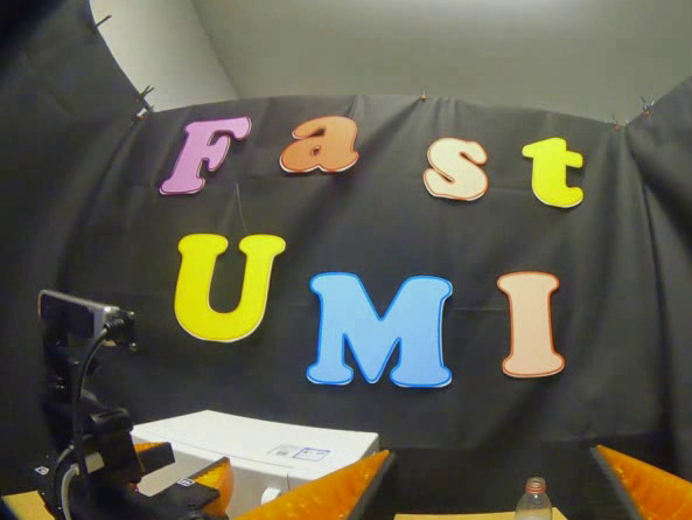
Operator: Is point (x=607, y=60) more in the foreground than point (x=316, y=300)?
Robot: no
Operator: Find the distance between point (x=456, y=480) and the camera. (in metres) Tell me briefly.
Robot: About 0.703 m.
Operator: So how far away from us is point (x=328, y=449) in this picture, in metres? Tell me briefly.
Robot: 0.552 m or so.
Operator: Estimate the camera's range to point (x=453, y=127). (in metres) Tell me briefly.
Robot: Maybe 1.101 m.
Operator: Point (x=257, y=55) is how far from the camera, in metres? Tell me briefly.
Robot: Estimated at 2.357 m.
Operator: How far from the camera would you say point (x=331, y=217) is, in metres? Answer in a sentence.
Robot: Its depth is about 1.017 m.
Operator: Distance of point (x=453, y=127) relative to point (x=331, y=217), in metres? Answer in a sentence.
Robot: I'd say 0.512 m.
